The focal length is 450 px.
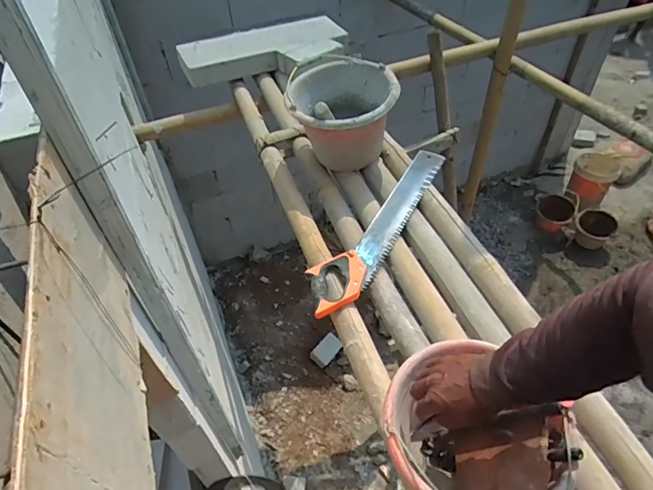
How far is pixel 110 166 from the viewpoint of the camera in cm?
88.5

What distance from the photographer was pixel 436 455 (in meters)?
0.708

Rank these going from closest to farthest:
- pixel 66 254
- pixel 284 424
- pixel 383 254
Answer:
pixel 66 254 → pixel 383 254 → pixel 284 424

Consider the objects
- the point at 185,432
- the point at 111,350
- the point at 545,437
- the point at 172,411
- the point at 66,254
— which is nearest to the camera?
the point at 66,254

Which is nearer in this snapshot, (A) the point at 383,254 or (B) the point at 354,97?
(A) the point at 383,254

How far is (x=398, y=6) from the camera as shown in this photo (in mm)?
2184

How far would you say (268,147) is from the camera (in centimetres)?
132.1

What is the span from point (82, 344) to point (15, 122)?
334 millimetres

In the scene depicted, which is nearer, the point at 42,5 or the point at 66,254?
the point at 66,254

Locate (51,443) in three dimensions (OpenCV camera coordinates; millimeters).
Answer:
(-176, 127, 287)

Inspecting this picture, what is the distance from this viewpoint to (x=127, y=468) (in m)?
0.399

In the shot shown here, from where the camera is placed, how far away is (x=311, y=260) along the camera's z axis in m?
1.056

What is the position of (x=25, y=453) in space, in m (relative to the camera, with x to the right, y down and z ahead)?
(-0.172, 0.119, 0.256)

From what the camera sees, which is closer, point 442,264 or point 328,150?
point 442,264

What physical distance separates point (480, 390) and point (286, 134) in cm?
99.6

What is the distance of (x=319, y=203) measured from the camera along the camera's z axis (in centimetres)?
119.3

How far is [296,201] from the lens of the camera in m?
1.158

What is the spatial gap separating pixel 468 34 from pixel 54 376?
2010mm

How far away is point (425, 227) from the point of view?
106.8 cm

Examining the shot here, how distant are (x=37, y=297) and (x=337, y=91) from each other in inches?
42.41

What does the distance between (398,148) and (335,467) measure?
2048mm

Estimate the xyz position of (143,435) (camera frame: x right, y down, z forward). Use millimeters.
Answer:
(-194, 202, 476)

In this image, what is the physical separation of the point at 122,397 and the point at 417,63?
1.526 metres
